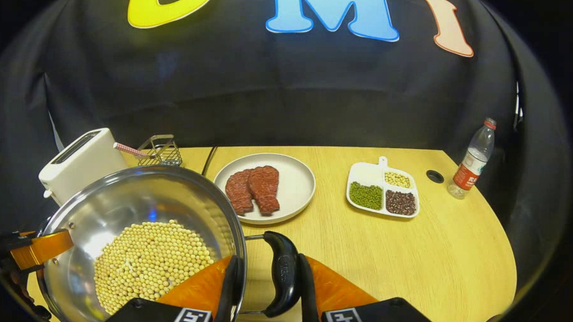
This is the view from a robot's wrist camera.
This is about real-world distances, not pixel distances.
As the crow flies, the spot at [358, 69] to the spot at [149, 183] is 544 millimetres.
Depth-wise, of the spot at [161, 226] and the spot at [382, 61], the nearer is the spot at [161, 226].
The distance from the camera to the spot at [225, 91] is 505 millimetres.
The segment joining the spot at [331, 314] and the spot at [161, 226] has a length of 226 millimetres.
